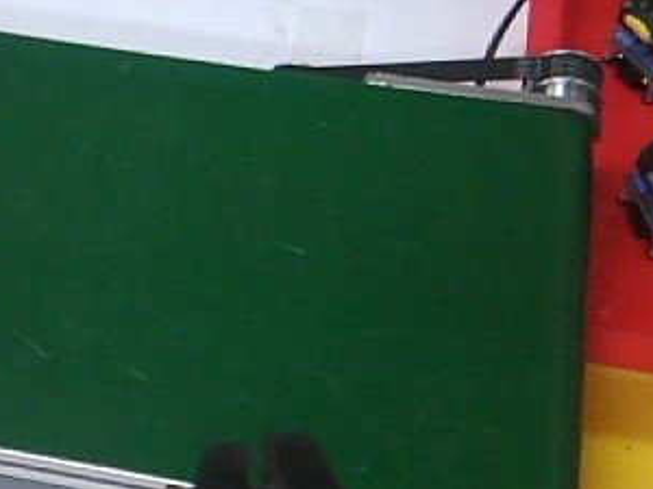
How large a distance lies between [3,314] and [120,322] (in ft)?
0.117

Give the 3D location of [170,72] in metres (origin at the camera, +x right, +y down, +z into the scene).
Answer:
(-0.054, -0.059, 0.365)

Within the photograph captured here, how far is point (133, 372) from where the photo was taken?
12.16 inches

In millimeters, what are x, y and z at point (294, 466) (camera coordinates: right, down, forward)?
(-3, 22, 104)

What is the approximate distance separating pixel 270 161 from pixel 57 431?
0.362 feet

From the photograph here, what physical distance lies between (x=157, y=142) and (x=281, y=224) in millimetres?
52

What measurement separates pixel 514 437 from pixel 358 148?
10.7cm

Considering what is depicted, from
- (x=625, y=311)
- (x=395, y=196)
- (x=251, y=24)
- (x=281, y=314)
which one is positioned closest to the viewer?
(x=281, y=314)

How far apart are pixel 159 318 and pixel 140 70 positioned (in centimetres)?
9.6

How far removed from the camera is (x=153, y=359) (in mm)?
312

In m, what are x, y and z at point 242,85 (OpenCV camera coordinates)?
(-0.029, -0.054, 0.364)

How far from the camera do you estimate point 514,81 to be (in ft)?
1.258

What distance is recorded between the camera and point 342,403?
30.7cm

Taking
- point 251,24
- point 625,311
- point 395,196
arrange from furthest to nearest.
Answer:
point 251,24
point 625,311
point 395,196

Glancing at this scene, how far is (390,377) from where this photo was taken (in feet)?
1.023

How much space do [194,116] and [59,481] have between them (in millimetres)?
128

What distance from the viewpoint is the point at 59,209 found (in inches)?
13.24

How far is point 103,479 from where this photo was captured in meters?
0.297

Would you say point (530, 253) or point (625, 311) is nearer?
point (530, 253)

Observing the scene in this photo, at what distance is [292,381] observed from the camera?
0.310 meters

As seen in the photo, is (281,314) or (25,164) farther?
(25,164)

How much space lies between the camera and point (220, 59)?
0.460 m
